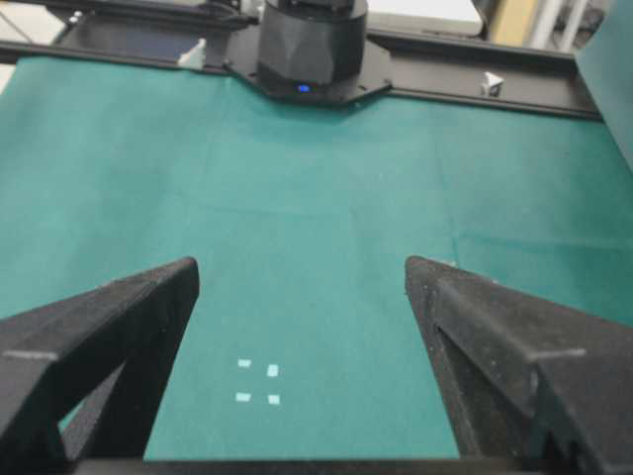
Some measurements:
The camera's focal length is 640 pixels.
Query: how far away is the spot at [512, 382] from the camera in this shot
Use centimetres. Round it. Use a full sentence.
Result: Seen from the camera, the spot at [512, 382] lies at a depth of 9 cm.
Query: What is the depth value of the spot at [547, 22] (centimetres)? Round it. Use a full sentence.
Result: In this image, the depth of the spot at [547, 22] is roughly 160 cm.
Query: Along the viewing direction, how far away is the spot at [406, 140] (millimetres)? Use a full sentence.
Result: Measured from the camera, the spot at [406, 140] is 640 mm away.
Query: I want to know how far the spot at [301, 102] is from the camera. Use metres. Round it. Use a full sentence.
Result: The spot at [301, 102] is at a depth of 0.65 m.
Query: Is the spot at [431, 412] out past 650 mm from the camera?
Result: No
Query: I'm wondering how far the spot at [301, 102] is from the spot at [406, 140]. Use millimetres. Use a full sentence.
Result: Measured point to point, the spot at [406, 140] and the spot at [301, 102] are 112 mm apart.
